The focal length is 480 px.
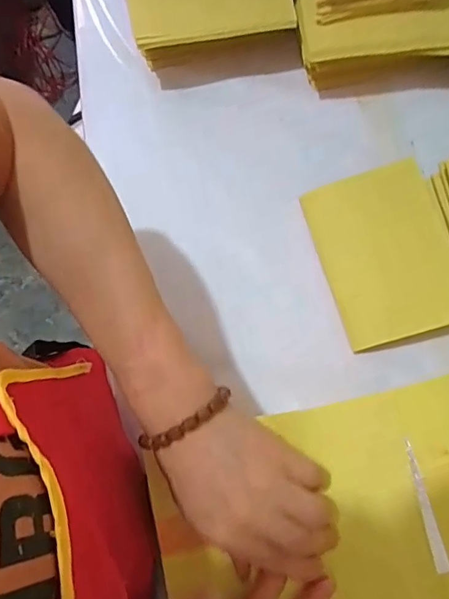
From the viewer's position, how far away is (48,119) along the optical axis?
280 millimetres

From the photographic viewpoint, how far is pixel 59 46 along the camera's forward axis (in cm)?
173.4

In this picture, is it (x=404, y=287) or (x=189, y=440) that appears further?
(x=404, y=287)

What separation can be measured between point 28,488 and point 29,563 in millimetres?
24

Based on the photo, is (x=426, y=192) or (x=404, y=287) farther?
(x=404, y=287)

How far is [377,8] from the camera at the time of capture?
460 mm

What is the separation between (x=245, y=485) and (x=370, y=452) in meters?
0.107

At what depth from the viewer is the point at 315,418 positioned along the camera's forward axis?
337 mm

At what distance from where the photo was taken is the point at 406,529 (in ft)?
1.033

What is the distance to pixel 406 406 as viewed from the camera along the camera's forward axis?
1.112 ft

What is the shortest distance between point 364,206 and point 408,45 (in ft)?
0.557

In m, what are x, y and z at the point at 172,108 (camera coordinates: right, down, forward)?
(-0.060, -0.219, 0.546)

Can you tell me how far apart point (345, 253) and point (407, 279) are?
0.215ft

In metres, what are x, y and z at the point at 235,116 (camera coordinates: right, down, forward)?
(0.012, -0.206, 0.538)

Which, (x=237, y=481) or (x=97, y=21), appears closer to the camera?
(x=237, y=481)

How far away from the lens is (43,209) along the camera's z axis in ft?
0.867

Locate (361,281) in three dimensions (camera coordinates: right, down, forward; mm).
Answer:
(141, -19, 490)

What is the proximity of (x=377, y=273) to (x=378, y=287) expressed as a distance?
15 mm

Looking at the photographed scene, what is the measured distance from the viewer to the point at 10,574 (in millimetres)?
153

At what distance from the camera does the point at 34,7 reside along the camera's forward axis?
1748mm

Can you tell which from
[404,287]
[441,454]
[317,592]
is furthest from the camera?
[404,287]

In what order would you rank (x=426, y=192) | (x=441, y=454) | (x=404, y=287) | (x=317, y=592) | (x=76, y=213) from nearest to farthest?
(x=76, y=213) < (x=317, y=592) < (x=441, y=454) < (x=426, y=192) < (x=404, y=287)

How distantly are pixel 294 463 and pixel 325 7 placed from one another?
0.421m
